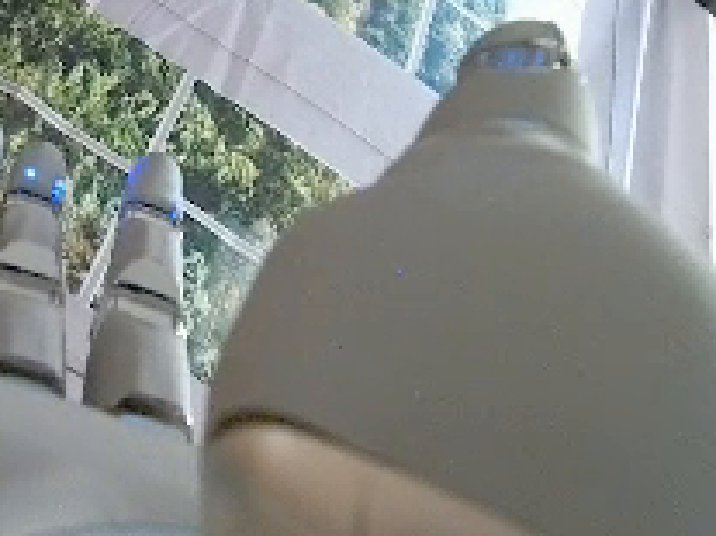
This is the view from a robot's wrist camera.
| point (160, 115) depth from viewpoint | 63.5 centimeters |
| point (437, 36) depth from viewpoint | 87.9 centimeters |
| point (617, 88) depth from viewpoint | 103.9 centimeters |
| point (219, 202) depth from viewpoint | 64.4 centimeters |
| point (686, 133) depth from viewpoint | 108.4 centimeters |
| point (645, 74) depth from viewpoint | 108.3 centimeters |
